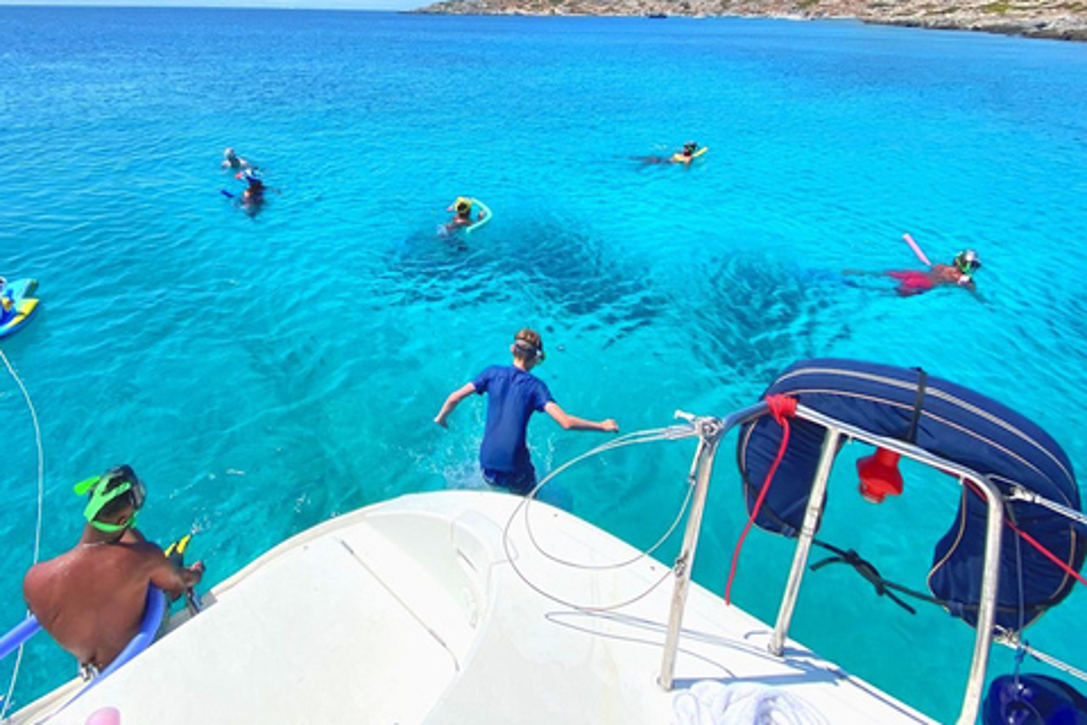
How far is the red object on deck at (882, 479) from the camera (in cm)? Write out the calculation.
Opposite edges: (879, 448), (879, 503)
True span ≈ 33.3 cm
Apparent span = 503 - 448 = 55 px
Focal length ≈ 550 px
Distance from the camera = focal length × true span / apparent span = 550 × 33.3 / 55 = 333.0 cm
